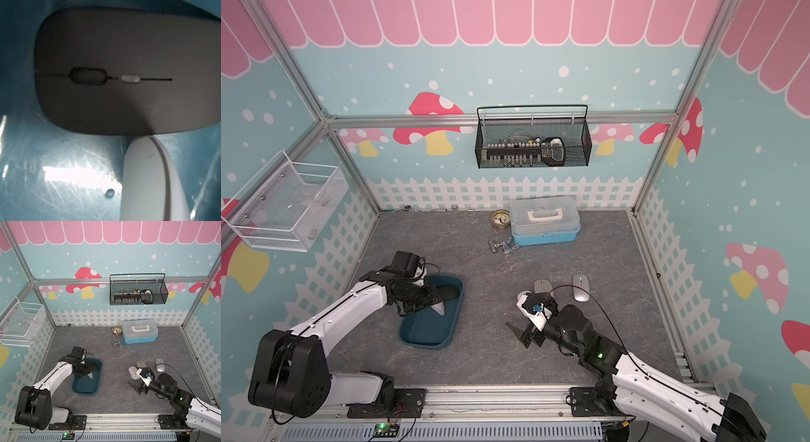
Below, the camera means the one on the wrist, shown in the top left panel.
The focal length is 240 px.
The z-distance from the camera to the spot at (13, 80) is 13 centimetres.
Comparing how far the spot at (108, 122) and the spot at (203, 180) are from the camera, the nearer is the spot at (108, 122).
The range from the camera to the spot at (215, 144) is 16 centimetres.
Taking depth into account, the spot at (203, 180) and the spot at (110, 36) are 11 centimetres apart.
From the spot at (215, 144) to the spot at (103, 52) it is 10 centimetres.
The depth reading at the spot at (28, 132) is 13 centimetres.
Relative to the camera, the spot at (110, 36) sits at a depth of 11 centimetres.
